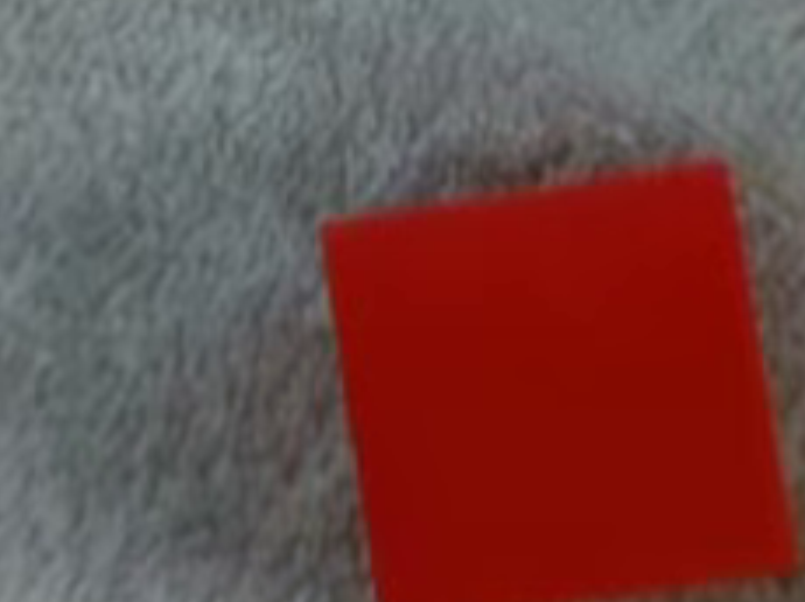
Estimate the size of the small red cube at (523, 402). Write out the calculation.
Physical size ≈ 3.9 cm
Opposite edges: (350, 429), (762, 365)
Size in pixels = √((762 - 350)² + (429 - 365)²) = 417 px
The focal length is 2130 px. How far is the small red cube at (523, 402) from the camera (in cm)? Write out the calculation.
Depth = focal length · physical size / size in pixels = 2130 · 3.9 / 417 = 19.9 cm
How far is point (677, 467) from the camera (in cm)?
19.8
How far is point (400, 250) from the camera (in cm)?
20.1
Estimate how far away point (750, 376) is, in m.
0.199
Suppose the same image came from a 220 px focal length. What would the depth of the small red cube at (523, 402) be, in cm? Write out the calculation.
Depth = focal length · physical size / size in pixels = 220 · 3.9 / 417 = 2.1 cm
